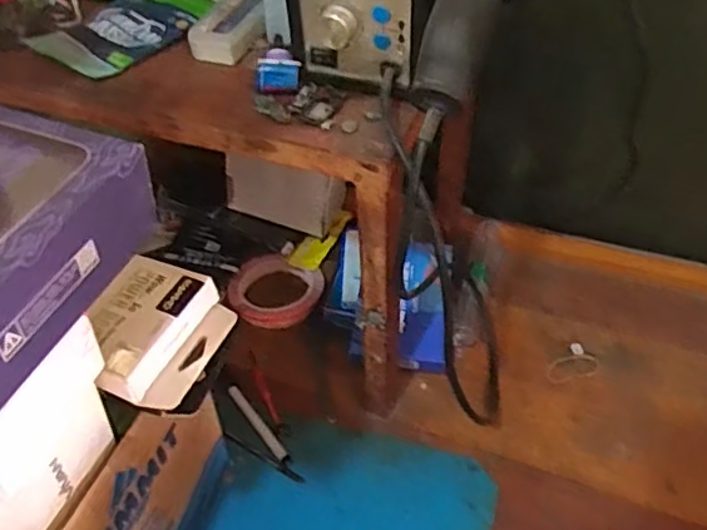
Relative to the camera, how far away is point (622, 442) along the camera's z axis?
636mm

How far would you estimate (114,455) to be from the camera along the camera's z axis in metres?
0.438

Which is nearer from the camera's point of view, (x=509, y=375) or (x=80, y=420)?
(x=80, y=420)

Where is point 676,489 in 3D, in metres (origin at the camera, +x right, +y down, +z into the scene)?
(0.267, 0.186, 0.603)

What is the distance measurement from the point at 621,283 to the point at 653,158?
15.6 cm

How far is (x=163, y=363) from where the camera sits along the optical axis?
0.420 meters

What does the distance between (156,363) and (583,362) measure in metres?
0.450

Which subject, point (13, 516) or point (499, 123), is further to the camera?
point (499, 123)

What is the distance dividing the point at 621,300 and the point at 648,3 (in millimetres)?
321

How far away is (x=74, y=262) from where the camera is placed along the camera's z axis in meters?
0.254

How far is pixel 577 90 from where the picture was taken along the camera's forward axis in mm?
802

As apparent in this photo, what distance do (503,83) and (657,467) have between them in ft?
1.407

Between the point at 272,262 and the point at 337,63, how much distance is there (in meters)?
0.355

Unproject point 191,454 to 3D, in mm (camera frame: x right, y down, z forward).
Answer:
(-125, 146, 534)

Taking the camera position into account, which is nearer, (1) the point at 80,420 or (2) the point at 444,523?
(1) the point at 80,420

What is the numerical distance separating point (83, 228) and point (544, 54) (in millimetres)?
662

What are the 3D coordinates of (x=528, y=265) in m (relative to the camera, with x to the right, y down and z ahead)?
(0.192, -0.001, 0.783)

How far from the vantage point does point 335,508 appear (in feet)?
1.996

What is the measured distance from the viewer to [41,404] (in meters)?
0.346

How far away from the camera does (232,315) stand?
45.5 centimetres

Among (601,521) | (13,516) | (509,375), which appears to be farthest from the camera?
(509,375)

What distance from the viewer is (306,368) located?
0.695 metres

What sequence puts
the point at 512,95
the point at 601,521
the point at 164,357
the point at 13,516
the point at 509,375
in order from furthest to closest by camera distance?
the point at 512,95 > the point at 509,375 > the point at 601,521 > the point at 164,357 > the point at 13,516
